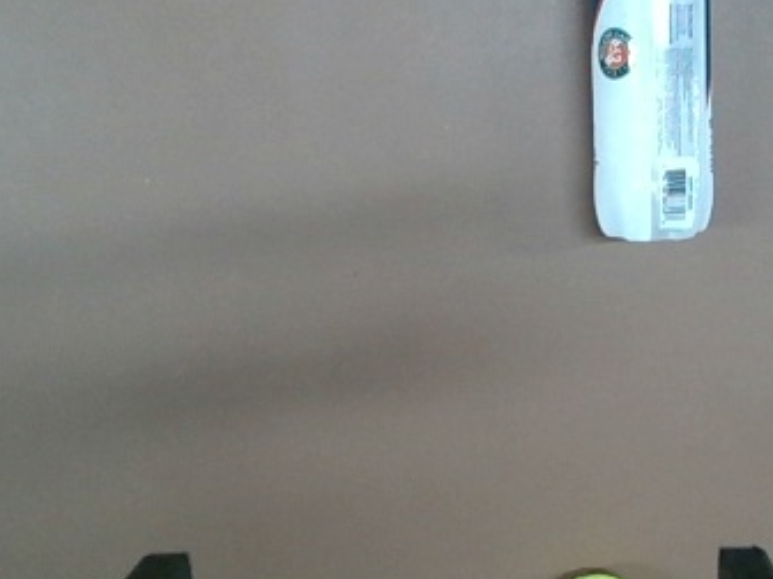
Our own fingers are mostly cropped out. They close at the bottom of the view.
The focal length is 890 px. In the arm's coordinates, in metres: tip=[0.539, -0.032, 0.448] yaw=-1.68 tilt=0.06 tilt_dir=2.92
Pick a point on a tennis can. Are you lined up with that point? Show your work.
Tennis can: at (649, 65)
Going straight down, the gripper lands at: (498, 212)
Offset right in the image ≈ 0.093 m
Offset up in the image ≈ 0.097 m
Image right, in the arm's axes = (cos(yaw), sin(yaw)) = (cos(-1.68), sin(-1.68)) = (-0.109, -0.994)
Image up, in the arm's axes = (-sin(yaw), cos(yaw)) = (0.994, -0.109)
Move = offset right × image right + offset up × image up = 0.093 × (-0.109, -0.994) + 0.097 × (0.994, -0.109) = (0.086, -0.103) m
New position = tip + move = (0.539, -0.032) + (0.086, -0.103) = (0.625, -0.135) m
Length of the move = √(0.086² + (-0.103)²) = 0.134 m
Lined up (within 0.02 m)? 0.134 ≥ 0.02, so no
